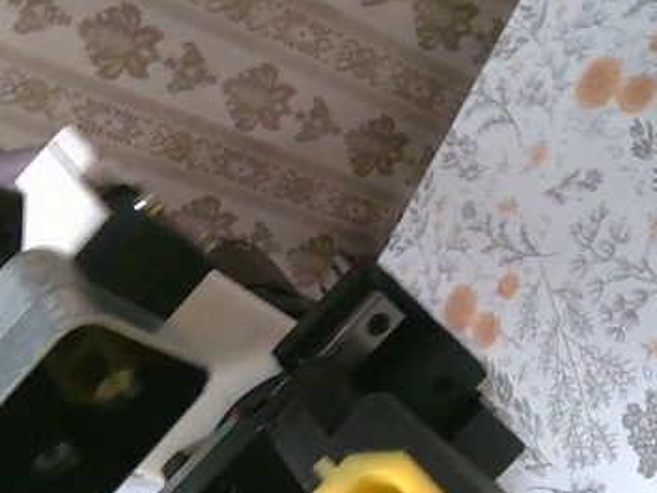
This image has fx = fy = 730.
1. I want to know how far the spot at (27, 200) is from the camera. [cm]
Depth: 14.8 cm.
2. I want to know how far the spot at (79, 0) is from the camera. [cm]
Depth: 61.7 cm.
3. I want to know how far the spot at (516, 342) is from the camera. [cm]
Depth: 54.3 cm.
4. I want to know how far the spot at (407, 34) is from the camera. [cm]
Depth: 72.1 cm.
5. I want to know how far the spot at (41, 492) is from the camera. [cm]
Depth: 13.2 cm.
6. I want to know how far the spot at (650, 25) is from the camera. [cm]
Depth: 51.9 cm.
